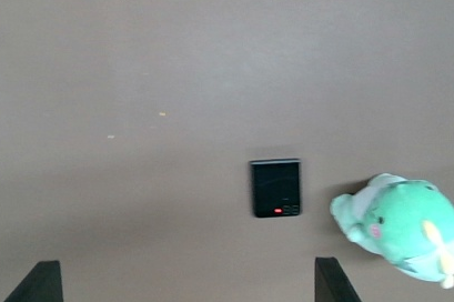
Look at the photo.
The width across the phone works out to 70 millimeters.
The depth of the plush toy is 468 millimeters.
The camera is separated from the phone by 627 millimeters.
